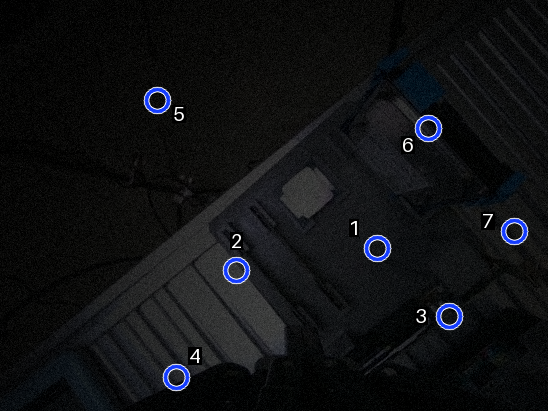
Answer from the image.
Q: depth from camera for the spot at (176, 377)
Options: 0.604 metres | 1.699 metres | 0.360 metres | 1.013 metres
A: 0.360 metres
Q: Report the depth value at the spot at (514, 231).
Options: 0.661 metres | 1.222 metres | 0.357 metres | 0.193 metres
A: 0.357 metres
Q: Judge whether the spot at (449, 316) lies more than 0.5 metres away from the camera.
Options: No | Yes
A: No
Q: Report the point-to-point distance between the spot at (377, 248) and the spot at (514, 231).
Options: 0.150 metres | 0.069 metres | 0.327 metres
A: 0.150 metres
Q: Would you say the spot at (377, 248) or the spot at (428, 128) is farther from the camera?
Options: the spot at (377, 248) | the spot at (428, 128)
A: the spot at (377, 248)
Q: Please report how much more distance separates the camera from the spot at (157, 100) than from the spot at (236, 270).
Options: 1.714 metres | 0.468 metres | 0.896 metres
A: 0.896 metres
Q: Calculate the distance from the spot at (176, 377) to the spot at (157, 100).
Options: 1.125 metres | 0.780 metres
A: 1.125 metres
